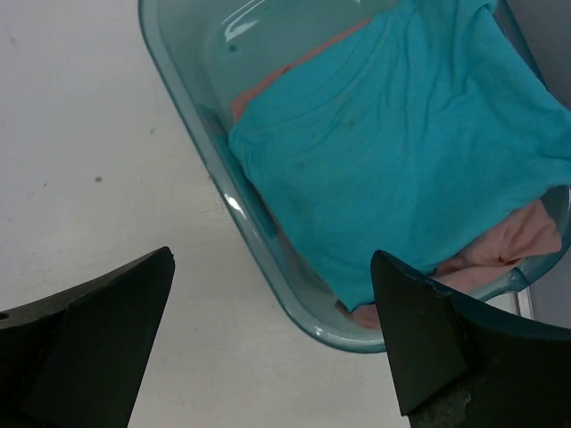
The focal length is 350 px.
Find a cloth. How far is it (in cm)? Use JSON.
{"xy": [369, 147], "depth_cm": 31.1}
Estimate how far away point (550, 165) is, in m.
0.25
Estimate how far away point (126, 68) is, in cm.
34.3
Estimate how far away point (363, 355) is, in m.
0.35
